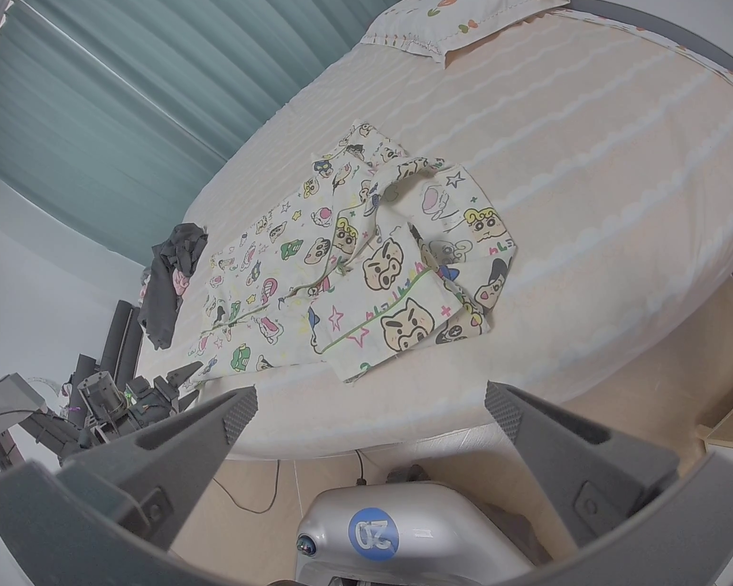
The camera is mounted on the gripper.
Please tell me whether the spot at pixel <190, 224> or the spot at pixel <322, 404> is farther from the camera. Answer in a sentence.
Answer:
Of the spot at pixel <190, 224> and the spot at pixel <322, 404>, the camera is farther from the spot at pixel <190, 224>.
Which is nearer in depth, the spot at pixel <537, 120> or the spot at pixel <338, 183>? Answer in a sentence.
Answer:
Between the spot at pixel <537, 120> and the spot at pixel <338, 183>, the one closer to the camera is the spot at pixel <537, 120>.
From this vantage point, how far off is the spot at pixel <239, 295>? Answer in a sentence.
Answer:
Looking through the camera, the spot at pixel <239, 295> is about 45.1 cm away.
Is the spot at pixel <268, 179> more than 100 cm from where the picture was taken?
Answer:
no
